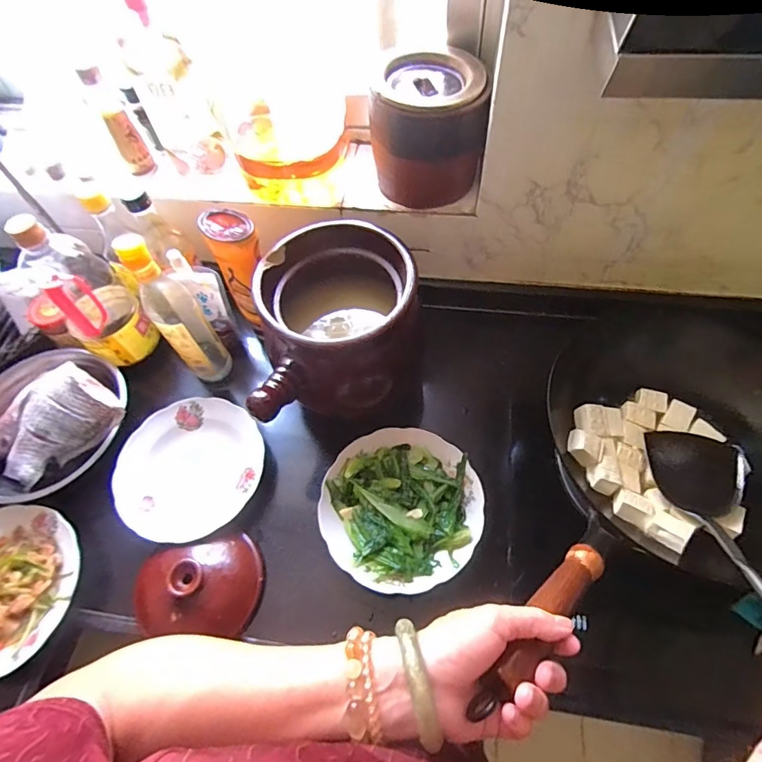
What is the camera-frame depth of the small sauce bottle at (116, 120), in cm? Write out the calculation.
Edges: (81, 64), (147, 174)
Physical size parallel to the image plane: about 17.7 cm
Size in the image = sqrt((147 - 81)^2 + (174 - 64)^2) = 128 px
Focal length: about 470 px
Distance = focal length * physical size / size in the image = 470 * 17.7 / 128 = 65.0 cm
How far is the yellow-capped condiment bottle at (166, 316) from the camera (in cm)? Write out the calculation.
Edges: (118, 237), (225, 379)
Physical size parallel to the image plane: about 24.4 cm
Size in the image = sqrt((225 - 118)^2 + (379 - 237)^2) = 178 px
Distance = focal length * physical size / size in the image = 470 * 24.4 / 178 = 64.4 cm
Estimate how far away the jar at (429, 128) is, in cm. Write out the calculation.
Edges: (429, 48), (429, 209)
Physical size parallel to the image plane: about 21.1 cm
Size in the image = 209 - 48 = 161 px
Distance = focal length * physical size / size in the image = 470 * 21.1 / 161 = 61.6 cm
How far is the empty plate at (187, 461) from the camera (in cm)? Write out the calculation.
Edges: (113, 470), (263, 470)
Physical size parallel to the image plane: about 20.3 cm
Size in the image = 263 - 113 = 150 px
Distance = focal length * physical size / size in the image = 470 * 20.3 / 150 = 63.6 cm
